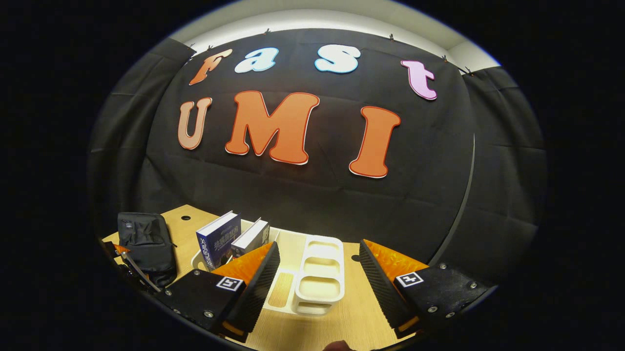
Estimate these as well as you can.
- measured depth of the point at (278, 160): 602 mm
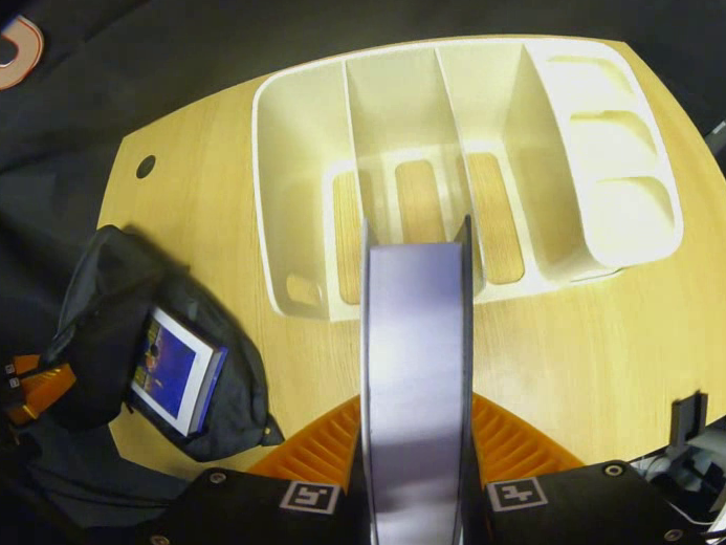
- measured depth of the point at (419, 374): 103 mm
